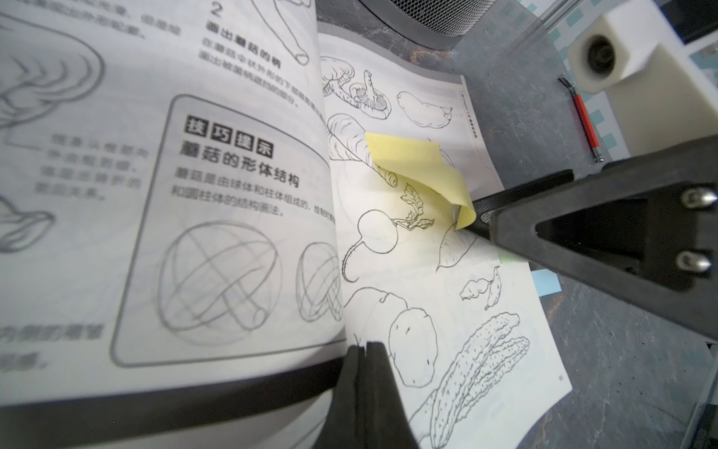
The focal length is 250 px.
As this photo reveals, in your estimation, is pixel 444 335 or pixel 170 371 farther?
pixel 444 335

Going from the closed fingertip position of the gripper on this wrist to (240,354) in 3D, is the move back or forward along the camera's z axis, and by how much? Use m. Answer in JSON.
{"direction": "back", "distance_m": 0.030}

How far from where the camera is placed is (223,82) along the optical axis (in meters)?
0.08

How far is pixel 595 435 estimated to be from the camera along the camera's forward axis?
19.4 cm

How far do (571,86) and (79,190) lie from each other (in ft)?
2.32

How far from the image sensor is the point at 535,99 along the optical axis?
38.9cm

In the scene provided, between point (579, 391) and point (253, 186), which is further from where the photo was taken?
point (579, 391)

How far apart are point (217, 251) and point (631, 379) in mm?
383

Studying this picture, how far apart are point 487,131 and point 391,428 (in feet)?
0.93

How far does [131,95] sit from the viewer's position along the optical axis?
66 millimetres

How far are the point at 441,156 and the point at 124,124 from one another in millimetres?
183

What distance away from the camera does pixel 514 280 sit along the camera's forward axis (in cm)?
19.1

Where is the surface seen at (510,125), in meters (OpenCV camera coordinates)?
(0.185, -0.107, 0.312)

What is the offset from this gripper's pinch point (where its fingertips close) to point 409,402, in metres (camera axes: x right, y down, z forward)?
(0.023, 0.031, 0.024)

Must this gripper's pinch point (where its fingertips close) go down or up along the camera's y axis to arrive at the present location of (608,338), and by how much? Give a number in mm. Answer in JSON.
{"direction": "down", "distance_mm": 64}

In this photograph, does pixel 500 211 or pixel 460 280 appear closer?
pixel 500 211

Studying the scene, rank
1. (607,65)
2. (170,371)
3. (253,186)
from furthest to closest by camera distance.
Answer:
(607,65) > (253,186) > (170,371)

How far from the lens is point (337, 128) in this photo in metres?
0.15

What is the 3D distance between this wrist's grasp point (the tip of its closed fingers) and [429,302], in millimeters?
62

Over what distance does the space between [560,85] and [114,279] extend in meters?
0.67

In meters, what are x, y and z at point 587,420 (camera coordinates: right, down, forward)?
(0.177, 0.148, 0.196)

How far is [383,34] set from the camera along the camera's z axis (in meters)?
0.23

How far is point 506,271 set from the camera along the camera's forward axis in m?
0.19

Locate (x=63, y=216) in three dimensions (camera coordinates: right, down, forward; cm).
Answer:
(-6.5, 0.0, 5.5)

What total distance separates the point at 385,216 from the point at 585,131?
0.52 meters

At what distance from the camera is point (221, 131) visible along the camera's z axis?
0.08 m

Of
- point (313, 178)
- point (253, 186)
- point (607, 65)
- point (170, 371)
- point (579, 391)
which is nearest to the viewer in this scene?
point (170, 371)
